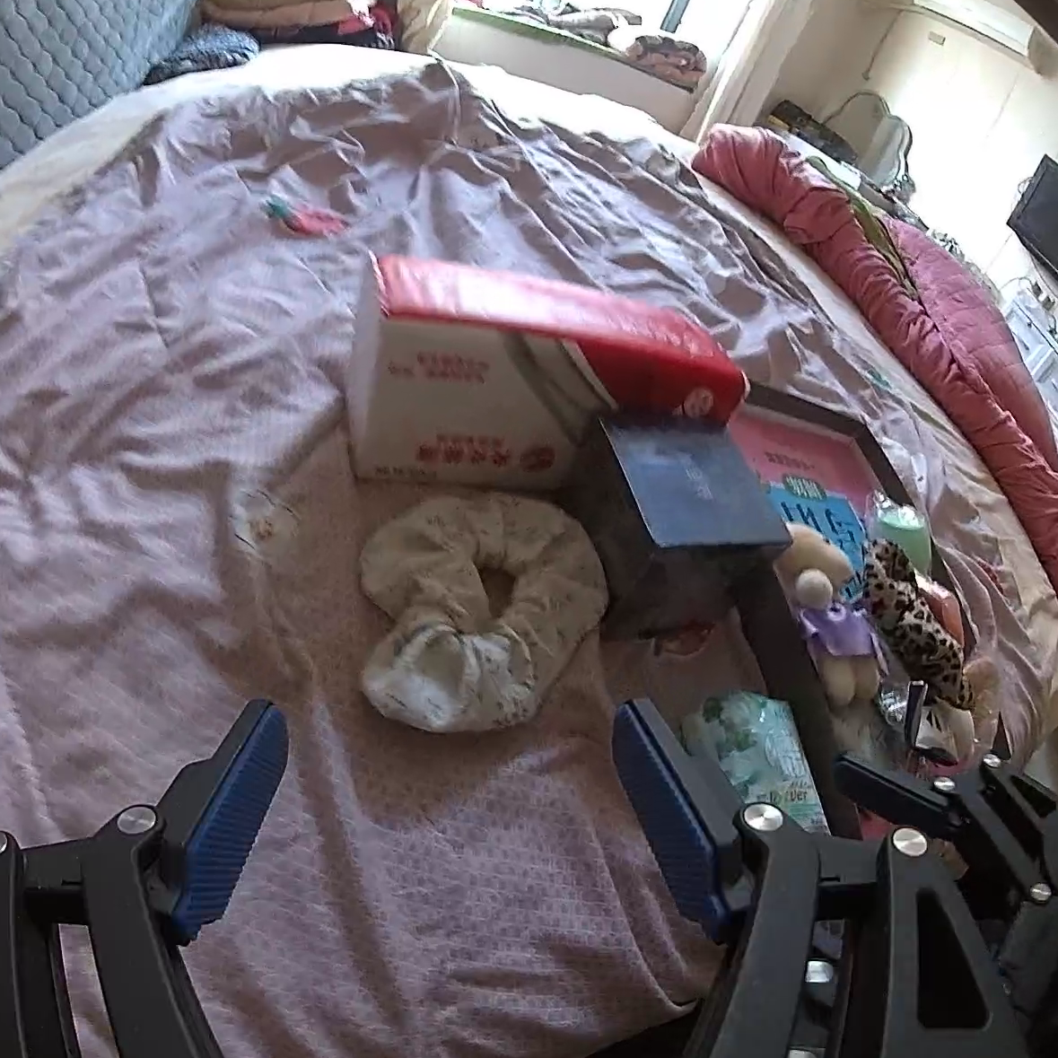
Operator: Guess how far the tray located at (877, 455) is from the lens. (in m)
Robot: around 0.348 metres
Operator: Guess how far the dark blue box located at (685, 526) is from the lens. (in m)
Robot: around 0.190 metres
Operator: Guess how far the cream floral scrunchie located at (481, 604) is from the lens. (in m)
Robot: around 0.195 metres
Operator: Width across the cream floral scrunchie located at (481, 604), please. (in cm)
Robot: around 8.6 centimetres
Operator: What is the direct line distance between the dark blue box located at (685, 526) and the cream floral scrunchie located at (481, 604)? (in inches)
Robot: around 3.2 inches
